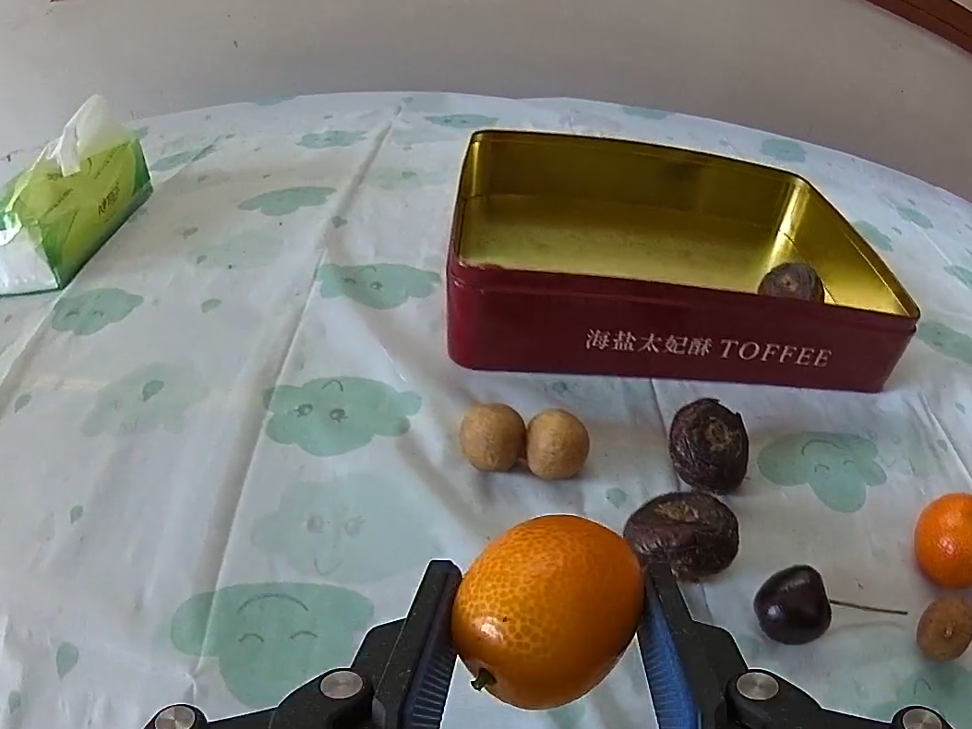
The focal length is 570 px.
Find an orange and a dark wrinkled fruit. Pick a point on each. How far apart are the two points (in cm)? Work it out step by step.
Orange: at (546, 610), depth ≈ 9.7 cm
Dark wrinkled fruit: at (690, 531), depth ≈ 17.1 cm
Difference in the image plane ≈ 4.5 cm
Depth difference = 17.1 - 9.7 = 7.4 cm
Straight-line distance = √(difference in the image plane² + depth difference²) = √(4.5² + 7.4²) = 8.7 cm
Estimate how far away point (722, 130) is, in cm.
54.3
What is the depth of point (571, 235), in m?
0.338
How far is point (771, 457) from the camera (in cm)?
23.2
